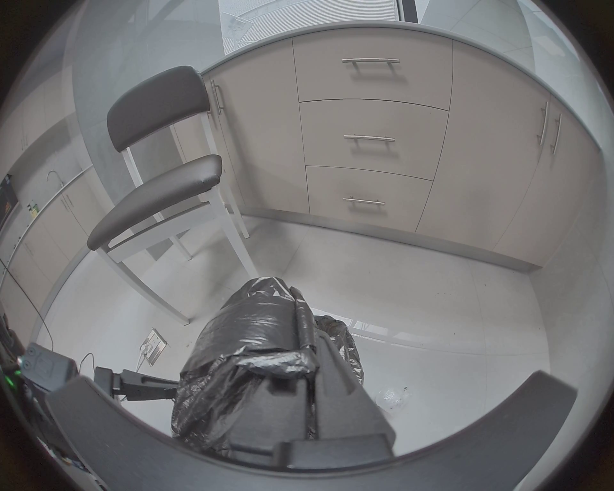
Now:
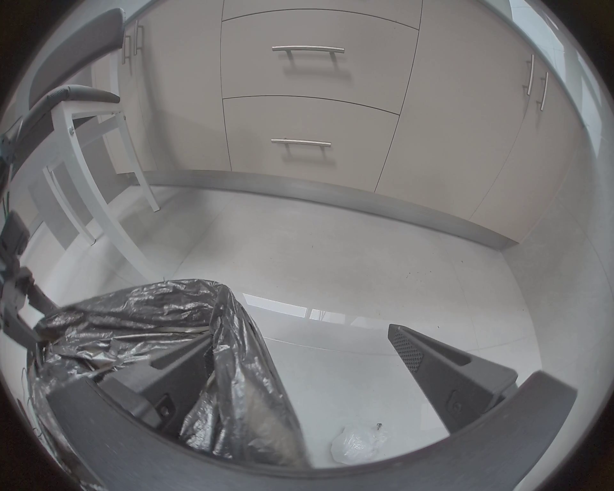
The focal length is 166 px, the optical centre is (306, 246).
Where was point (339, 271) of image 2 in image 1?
[387, 291]
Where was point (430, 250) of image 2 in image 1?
[458, 276]
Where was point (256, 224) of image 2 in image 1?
[329, 254]
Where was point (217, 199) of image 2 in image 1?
[295, 231]
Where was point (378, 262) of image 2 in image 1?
[415, 285]
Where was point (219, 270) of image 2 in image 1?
[307, 287]
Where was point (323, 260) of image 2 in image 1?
[377, 282]
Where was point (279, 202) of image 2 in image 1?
[343, 236]
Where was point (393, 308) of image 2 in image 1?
[422, 318]
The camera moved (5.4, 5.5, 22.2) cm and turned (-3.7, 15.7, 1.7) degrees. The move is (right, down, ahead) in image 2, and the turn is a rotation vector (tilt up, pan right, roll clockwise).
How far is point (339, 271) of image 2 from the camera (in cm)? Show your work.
Same point in image 1: (387, 291)
Lens distortion: too large to triangulate
Estimated depth ≈ 40.0 cm
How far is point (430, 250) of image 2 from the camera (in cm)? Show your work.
Same point in image 1: (458, 276)
Lens distortion: too large to triangulate
Estimated depth ≈ 48.0 cm
